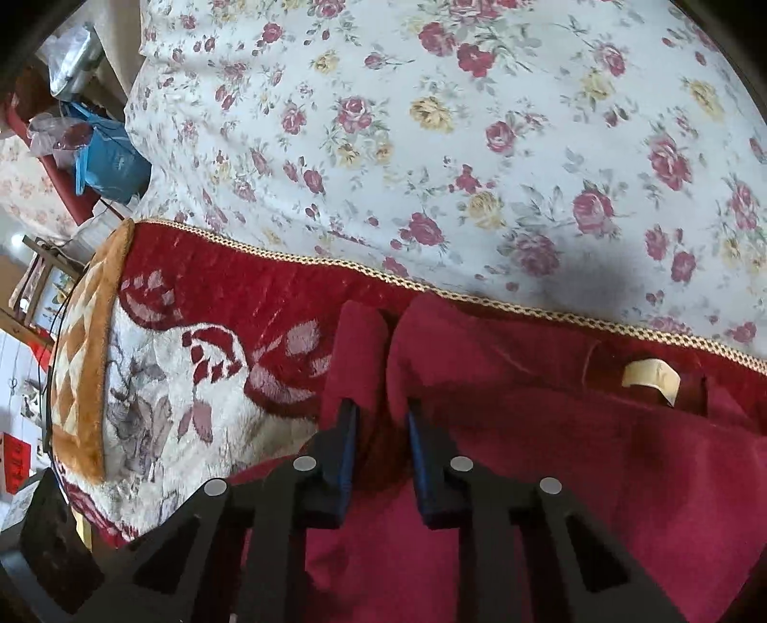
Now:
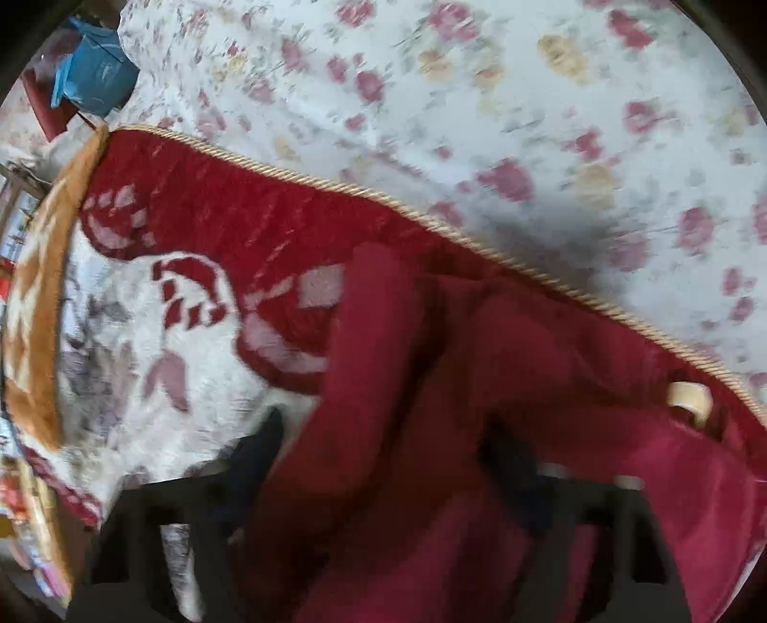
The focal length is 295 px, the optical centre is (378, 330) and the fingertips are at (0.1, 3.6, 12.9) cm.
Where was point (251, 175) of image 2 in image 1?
[252, 258]
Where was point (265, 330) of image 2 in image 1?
[263, 373]
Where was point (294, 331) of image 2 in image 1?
[283, 373]
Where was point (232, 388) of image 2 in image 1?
[241, 417]
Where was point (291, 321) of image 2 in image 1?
[281, 366]
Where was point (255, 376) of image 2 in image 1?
[256, 407]
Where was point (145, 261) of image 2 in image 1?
[176, 331]
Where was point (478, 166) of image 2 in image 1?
[398, 226]
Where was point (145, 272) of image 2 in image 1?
[177, 340]
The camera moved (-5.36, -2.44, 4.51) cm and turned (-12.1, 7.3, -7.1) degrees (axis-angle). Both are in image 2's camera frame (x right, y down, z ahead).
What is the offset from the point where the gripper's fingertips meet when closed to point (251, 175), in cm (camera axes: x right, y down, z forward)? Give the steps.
Same point in image 1: (252, 258)
Lens distortion: too large to triangulate
Depth ≈ 22.1 cm
Right of the camera ≈ -11.4 cm
Down from the camera ≈ -13.9 cm
From the fingertips = (right, down, depth) - fingertips = (-11.4, -13.9, 22.1) - (0.1, 3.6, 12.9) = (-11.5, -17.5, 9.2) cm
Would the fingertips close on that exact spot? no
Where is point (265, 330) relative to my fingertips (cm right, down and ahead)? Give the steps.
Same point in image 1: (263, 373)
Lens distortion: too large to triangulate
Depth ≈ 16.4 cm
Right of the camera ≈ -6.6 cm
Down from the camera ≈ 0.0 cm
From the fingertips = (right, down, depth) - fingertips = (-6.6, 0.0, 16.4) - (0.1, 3.6, 12.9) = (-6.7, -3.6, 3.5) cm
Would the fingertips close on that exact spot? no
